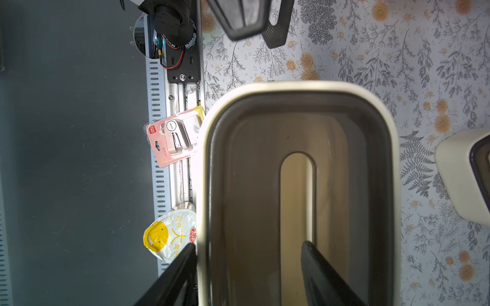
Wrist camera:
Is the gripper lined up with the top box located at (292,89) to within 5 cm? No
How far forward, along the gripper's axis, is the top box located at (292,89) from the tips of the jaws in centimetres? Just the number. 3.8
